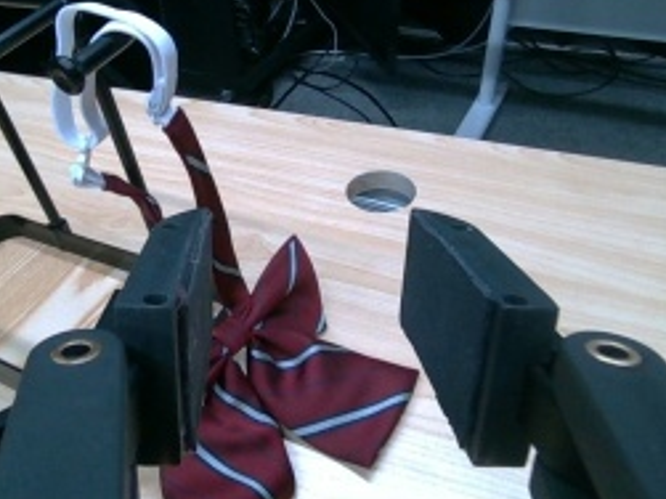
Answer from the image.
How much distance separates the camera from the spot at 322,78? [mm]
The depth is 1853 millimetres.
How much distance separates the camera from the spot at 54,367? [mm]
The depth is 63 millimetres.
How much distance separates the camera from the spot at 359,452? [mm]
The depth is 275 millimetres.
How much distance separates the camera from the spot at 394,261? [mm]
The depth is 374 millimetres.
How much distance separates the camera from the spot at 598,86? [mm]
The depth is 1735 millimetres.
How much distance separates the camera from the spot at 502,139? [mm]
The depth is 1564 millimetres.
